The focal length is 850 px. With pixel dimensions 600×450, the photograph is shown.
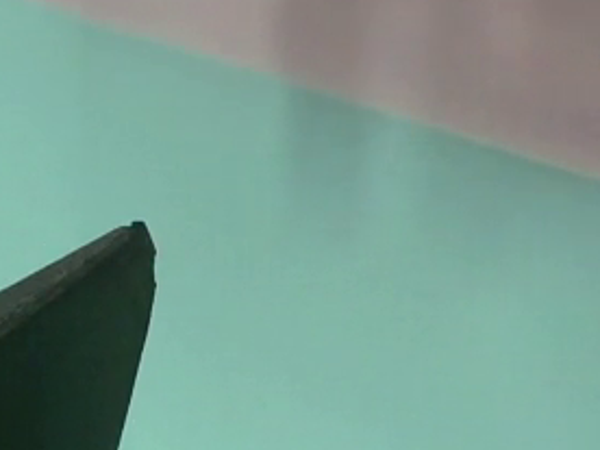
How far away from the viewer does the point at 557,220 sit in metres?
0.224

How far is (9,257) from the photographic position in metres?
0.281

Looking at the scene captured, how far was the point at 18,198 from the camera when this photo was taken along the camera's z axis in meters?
0.271

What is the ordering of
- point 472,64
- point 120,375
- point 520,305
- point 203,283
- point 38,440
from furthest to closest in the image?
point 203,283, point 520,305, point 472,64, point 120,375, point 38,440

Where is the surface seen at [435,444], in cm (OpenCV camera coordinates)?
(4.2, 6.6, 26.4)

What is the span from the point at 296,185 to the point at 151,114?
0.047m

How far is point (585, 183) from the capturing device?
0.217 m

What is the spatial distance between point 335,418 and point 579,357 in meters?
0.078

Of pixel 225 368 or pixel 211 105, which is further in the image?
pixel 225 368

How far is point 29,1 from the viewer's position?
244 mm

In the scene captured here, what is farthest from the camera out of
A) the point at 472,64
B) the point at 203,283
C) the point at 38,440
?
the point at 203,283

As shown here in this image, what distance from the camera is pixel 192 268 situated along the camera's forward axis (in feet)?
0.864

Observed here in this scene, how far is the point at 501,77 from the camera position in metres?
0.212

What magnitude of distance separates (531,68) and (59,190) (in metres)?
0.146

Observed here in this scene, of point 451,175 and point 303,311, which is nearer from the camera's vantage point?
point 451,175

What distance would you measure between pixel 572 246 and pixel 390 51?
0.073m

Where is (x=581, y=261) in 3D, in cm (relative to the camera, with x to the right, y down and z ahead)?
(7.7, 1.0, 22.7)

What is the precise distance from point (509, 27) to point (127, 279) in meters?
0.118

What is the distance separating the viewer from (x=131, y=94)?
0.807 ft

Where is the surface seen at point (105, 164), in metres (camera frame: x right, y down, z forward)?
(-0.057, -0.019, 0.258)

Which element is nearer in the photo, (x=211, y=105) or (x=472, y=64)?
(x=472, y=64)

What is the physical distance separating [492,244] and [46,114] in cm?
13.5

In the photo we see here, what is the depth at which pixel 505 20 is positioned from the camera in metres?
0.206
